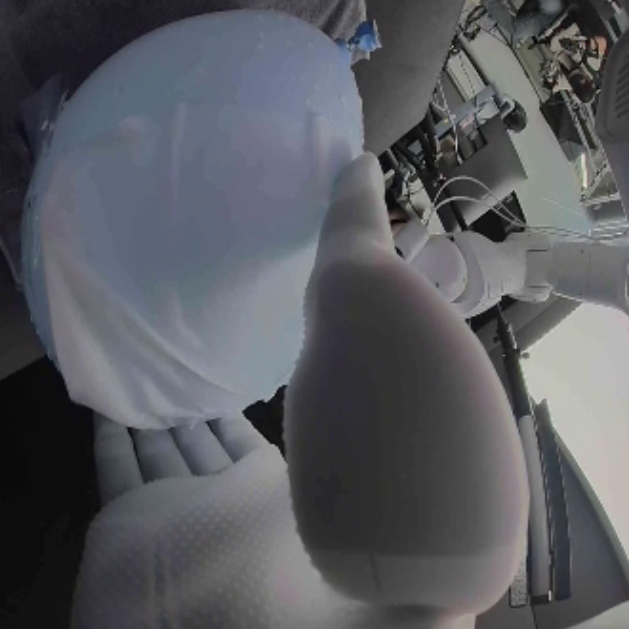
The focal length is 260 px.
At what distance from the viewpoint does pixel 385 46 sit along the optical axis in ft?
0.784

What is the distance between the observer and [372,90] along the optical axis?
0.316 meters

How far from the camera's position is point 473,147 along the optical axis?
42.48 inches

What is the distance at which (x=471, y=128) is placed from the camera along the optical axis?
1055 mm

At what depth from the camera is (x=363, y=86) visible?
0.980 ft

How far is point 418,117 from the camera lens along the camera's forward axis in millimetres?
511

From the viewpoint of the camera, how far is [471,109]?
0.961 m
